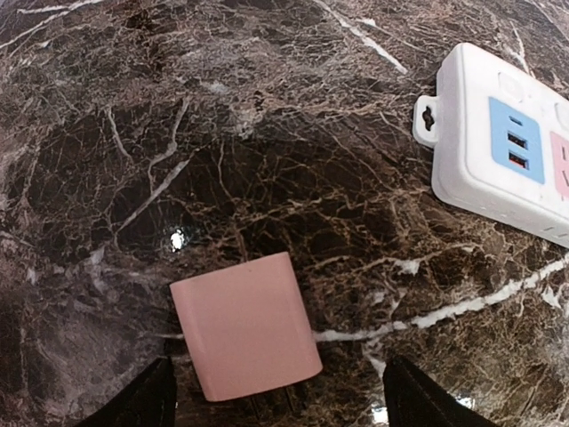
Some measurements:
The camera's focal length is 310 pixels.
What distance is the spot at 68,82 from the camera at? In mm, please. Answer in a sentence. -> I'd estimate 141mm.
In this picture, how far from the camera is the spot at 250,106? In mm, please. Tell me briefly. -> 136mm or so.
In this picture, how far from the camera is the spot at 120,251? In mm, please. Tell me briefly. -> Around 121mm.
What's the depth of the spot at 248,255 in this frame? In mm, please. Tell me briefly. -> Estimated at 121mm.
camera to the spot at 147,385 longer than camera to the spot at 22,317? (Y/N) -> N
